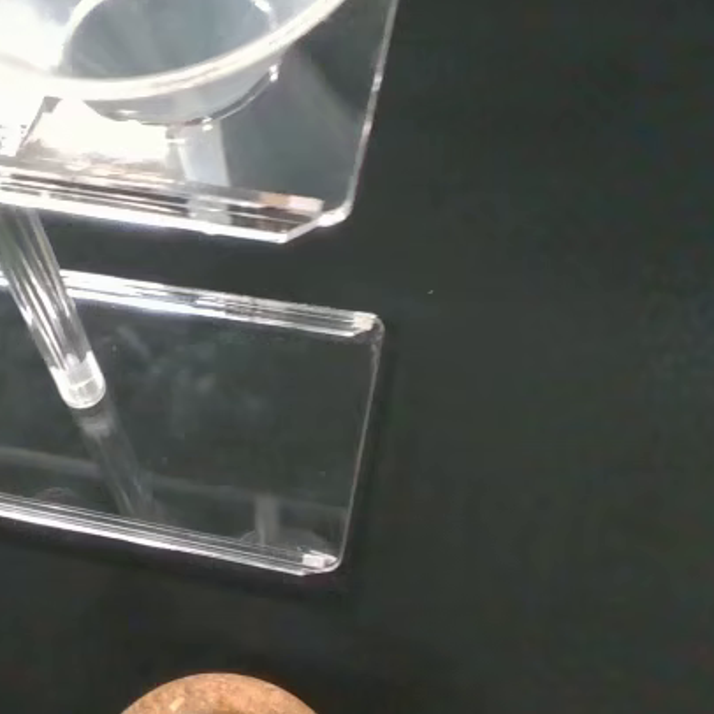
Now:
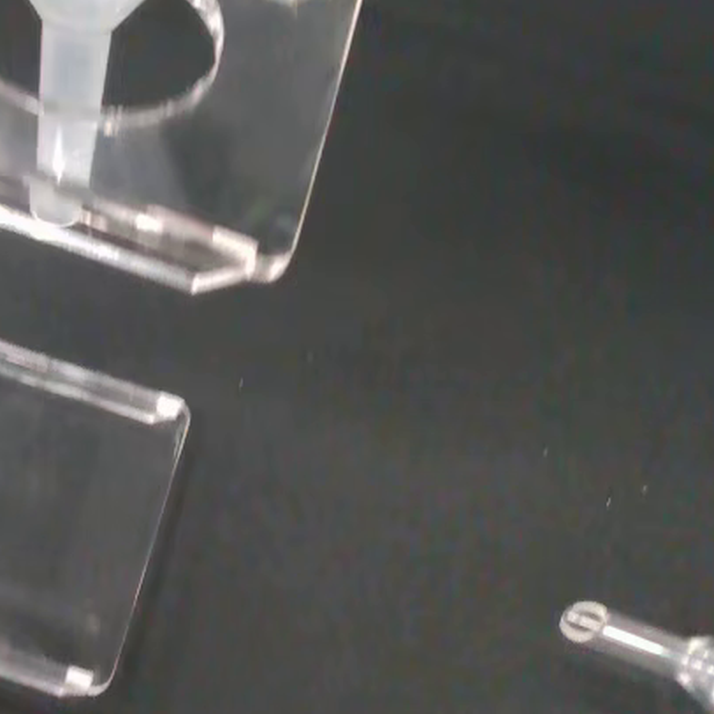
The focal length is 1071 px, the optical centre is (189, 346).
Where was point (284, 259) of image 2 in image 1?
[343, 208]
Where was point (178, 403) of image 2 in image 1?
[372, 317]
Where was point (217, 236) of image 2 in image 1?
[292, 202]
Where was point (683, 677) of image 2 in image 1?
out of view
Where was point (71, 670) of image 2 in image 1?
[306, 555]
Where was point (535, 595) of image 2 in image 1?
out of view
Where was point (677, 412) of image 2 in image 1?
out of view
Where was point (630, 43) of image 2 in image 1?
out of view
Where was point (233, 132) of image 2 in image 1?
[298, 113]
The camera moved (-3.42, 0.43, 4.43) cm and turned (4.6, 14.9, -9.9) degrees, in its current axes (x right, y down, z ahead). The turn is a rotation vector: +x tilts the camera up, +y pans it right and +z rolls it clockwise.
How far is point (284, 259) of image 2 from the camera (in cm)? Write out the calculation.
Match in image 1: (343, 208)
Lens distortion: small
Corrected for the turn = (343, 208) rotated by (-4.6, -14.9, 9.9) degrees = (78, 299)
Disparity in x = 78 - 284 = -206 px
Pixels from centre = 78 - 189 = -111 px
Depth = (focal length × move right - pixels from centre × move ahead) / disparity = (1071 × (-3.42) - (-111) × 4.43) / (-206) = (-3662.82 - (-491.73)) / (-206) = -3171.09 / (-206) = 15.4 cm
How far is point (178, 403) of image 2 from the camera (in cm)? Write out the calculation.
Match in image 1: (372, 317)
Lens distortion: small
Corrected for the turn = (372, 317) rotated by (-4.6, -14.9, 9.9) degrees = (88, 411)
Disparity in x = 88 - 178 = -90 px
Pixels from centre = 88 - 189 = -101 px
Depth = (focal length × move right - pixels from centre × move ahead) / disparity = (1071 × (-3.42) - (-101) × 4.43) / (-90) = (-3662.82 - (-447.43)) / (-90) = -3215.39 / (-90) = 35.7 cm
